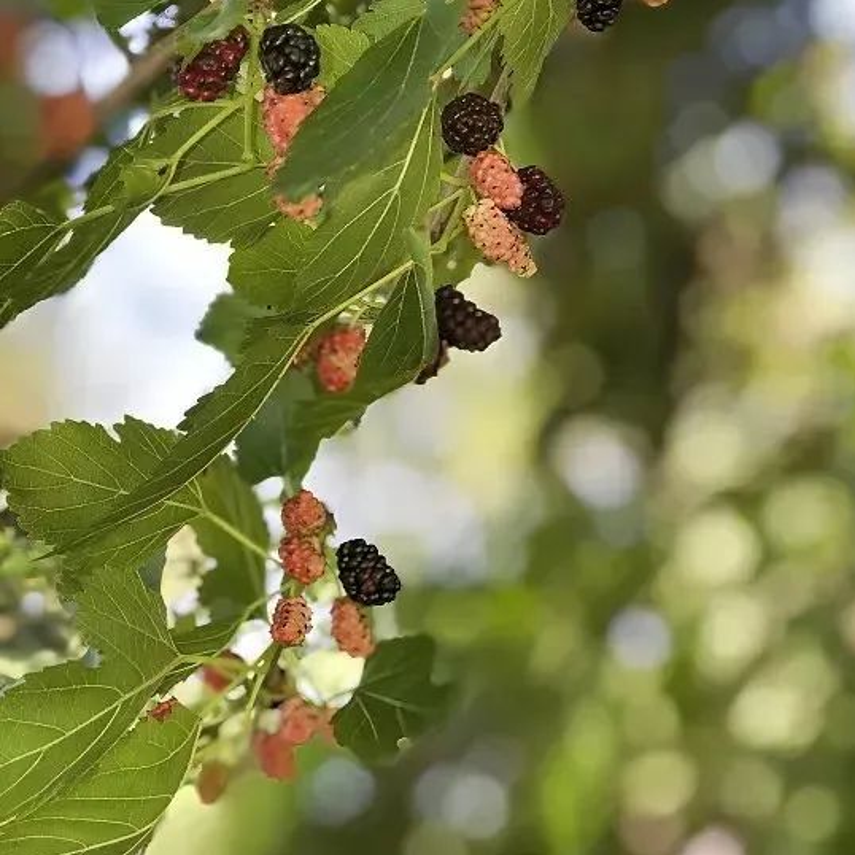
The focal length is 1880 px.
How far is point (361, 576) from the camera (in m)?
0.432
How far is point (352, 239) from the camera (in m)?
0.378
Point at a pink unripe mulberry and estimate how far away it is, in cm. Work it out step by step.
Location: (498, 237)
Edge pixels: (471, 207), (531, 275)
Apparent size = √((531 - 471)² + (275 - 207)²) = 91 px
Real size ≈ 1.9 cm
Distance from the camera = focal length · real size / apparent size = 1880 · 1.9 / 91 = 39.3 cm
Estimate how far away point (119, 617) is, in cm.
40.5
